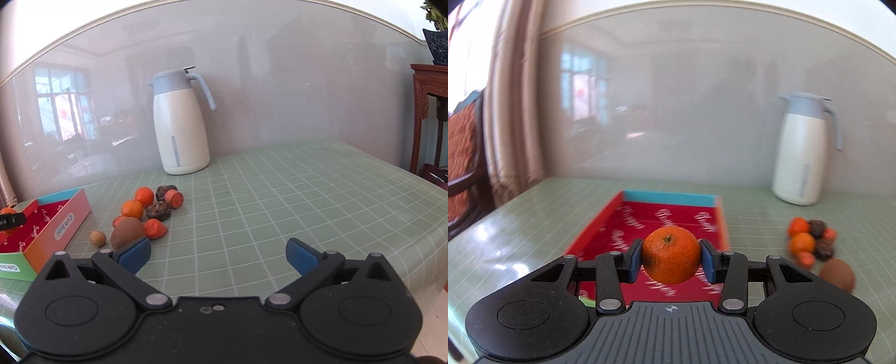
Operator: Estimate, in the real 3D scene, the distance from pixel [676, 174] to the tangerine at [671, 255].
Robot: Approximately 19.1 inches.
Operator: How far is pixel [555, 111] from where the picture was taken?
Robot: Approximately 22.9 inches.
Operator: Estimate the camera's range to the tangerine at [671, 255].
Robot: Approximately 4.5 inches.
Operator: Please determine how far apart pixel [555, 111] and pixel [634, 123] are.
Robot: Approximately 11.4 inches.
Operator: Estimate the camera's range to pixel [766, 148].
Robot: Approximately 20.6 inches.
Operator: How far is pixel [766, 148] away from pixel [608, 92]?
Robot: Approximately 18.7 inches.
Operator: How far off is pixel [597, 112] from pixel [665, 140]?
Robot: Approximately 8.8 inches.
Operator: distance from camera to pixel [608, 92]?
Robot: Approximately 21.2 inches.
